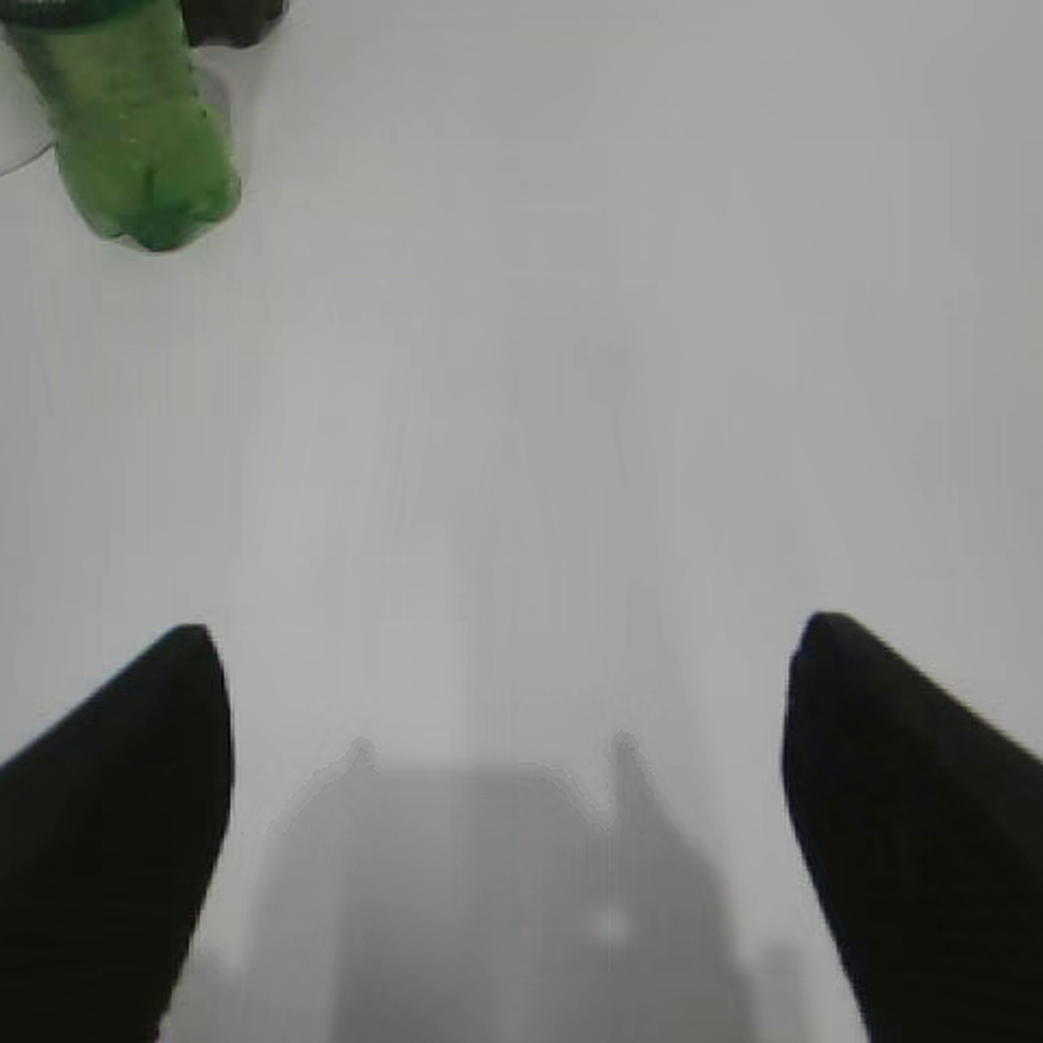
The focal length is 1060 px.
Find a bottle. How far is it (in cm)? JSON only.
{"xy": [151, 174], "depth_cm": 37.6}
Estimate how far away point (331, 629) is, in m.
0.315
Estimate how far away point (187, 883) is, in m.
0.106
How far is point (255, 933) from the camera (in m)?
0.270
